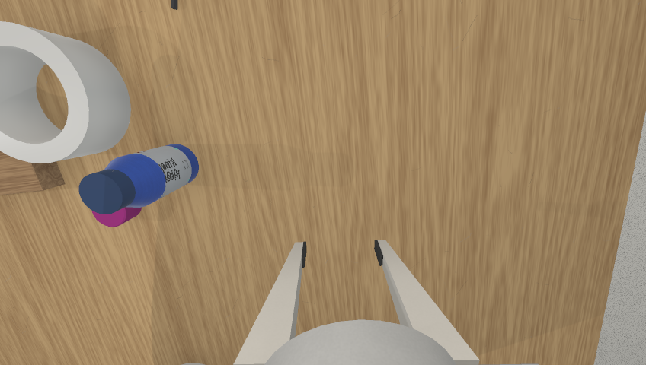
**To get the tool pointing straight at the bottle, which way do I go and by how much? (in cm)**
Adjust 14.9 cm to the left and 3.2 cm up.

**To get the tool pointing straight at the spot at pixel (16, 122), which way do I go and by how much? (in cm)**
Adjust 28.7 cm to the left and 6.7 cm up.

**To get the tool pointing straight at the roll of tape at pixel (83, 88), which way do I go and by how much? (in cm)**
Adjust 20.3 cm to the left and 9.6 cm up.

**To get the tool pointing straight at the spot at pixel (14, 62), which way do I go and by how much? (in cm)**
Adjust 28.0 cm to the left and 11.7 cm up.

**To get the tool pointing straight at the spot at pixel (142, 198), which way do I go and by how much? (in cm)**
Adjust 15.0 cm to the left and 1.5 cm up.

